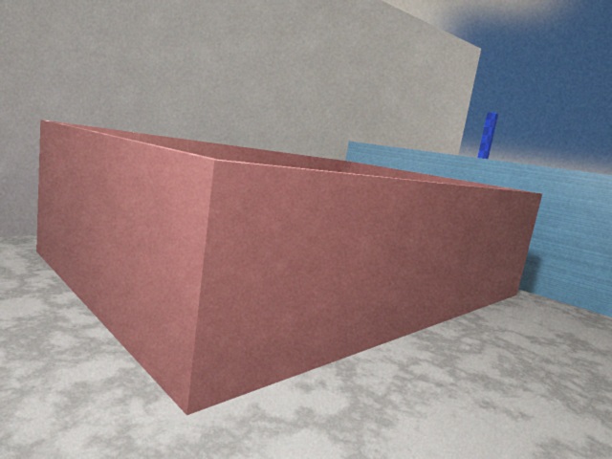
Between the point at column 496, row 446 and the point at column 46, row 308, the greater distance from the camera belongs to the point at column 46, row 308.
The camera is separated from the point at column 54, row 351 by 34 centimetres.
Along the optical axis, the point at column 95, row 261 is offset behind the point at column 200, row 210 by 14 centimetres.
Of the point at column 195, row 193 and the point at column 138, row 189, the lower depth value goes to the point at column 195, row 193.
In the real scene, the point at column 195, row 193 and the point at column 138, row 189 are separated by 9 centimetres, point to point.
